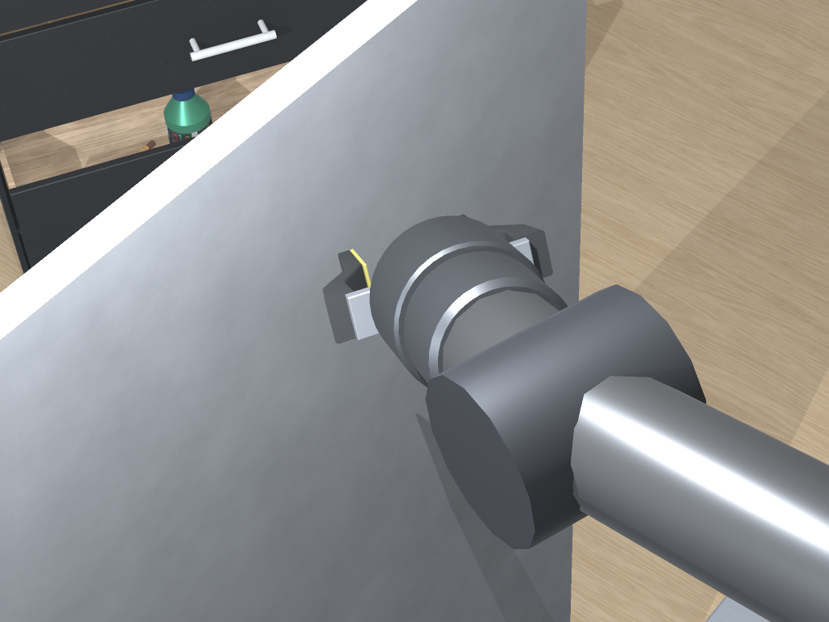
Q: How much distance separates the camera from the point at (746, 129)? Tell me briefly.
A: Roughly 9.0 feet.
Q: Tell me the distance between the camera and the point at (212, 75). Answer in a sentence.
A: That's 7.7 feet.
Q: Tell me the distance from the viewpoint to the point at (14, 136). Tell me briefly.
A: 7.6 feet from the camera.
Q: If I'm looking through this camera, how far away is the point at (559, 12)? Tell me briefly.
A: 3.4 feet or so.
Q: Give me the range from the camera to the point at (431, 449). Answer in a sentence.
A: Its depth is about 3.8 feet.
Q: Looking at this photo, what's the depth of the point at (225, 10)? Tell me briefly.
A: Depth: 7.5 feet.
